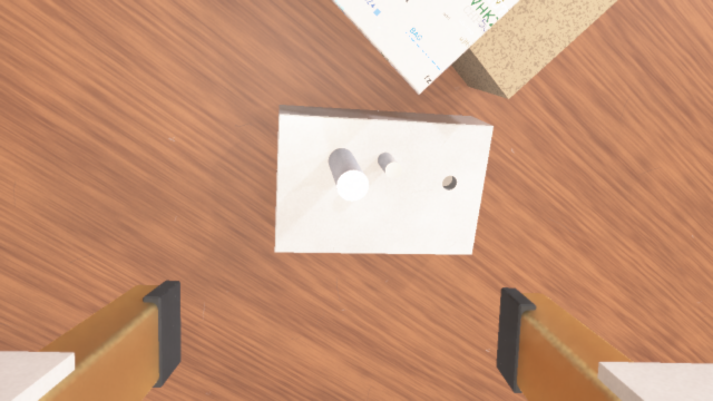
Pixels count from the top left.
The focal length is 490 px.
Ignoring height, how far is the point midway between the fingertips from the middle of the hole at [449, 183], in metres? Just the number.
0.06
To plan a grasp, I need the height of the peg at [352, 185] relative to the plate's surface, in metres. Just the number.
0.04
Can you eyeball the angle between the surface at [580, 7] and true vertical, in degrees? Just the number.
90
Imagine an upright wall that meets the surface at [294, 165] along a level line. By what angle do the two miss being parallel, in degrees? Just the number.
90
